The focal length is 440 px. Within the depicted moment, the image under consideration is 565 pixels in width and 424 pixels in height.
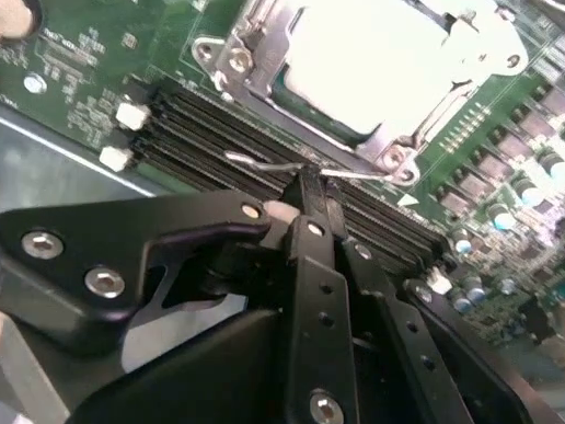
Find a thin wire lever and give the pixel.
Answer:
(248, 159)

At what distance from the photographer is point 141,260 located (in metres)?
0.078

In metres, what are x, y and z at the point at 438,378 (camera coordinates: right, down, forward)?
(0.029, 0.031, 0.080)

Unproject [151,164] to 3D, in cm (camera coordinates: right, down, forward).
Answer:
(-5.5, -2.0, 18.3)

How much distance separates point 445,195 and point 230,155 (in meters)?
0.090

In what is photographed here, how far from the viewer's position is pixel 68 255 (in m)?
0.070

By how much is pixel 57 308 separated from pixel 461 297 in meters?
0.193

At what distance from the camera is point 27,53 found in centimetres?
16.3

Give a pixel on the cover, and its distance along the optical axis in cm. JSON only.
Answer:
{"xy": [258, 22], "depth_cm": 14.6}

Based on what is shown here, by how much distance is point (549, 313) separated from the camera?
8.35 inches

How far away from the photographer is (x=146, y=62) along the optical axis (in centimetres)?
16.2

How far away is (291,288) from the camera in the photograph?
8.8 centimetres

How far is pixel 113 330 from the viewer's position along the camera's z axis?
67mm

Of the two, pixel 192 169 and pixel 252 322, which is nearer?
pixel 252 322

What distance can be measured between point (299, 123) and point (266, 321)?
0.102 meters

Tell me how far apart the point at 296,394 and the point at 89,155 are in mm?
155

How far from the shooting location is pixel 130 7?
152mm

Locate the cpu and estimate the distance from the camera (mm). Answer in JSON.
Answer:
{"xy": [371, 38], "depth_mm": 145}

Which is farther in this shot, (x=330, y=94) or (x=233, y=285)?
(x=330, y=94)

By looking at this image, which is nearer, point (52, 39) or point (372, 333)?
point (372, 333)

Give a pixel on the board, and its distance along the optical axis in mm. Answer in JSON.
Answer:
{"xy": [66, 60], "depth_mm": 164}
